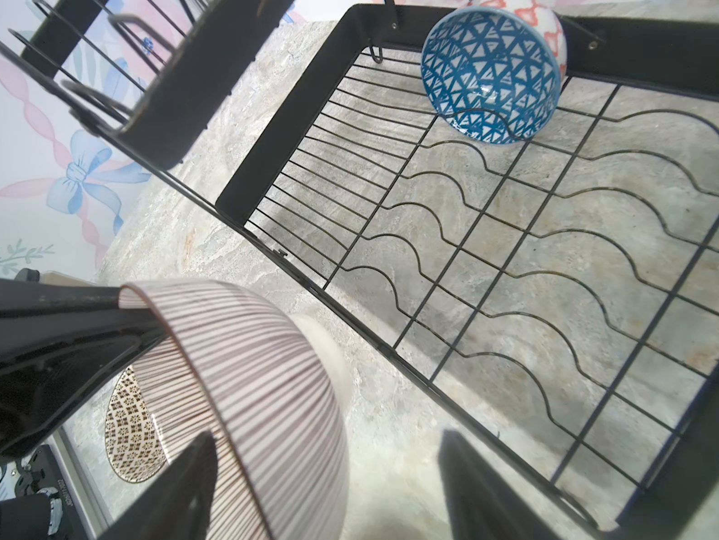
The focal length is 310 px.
To centre the dish rack seen at <559, 274> in the photo, should the dish rack seen at <559, 274> be slid left or right, as seen from the camera?
left
Which side of the frame, left or right, holds the dish rack seen at <559, 274>?
right
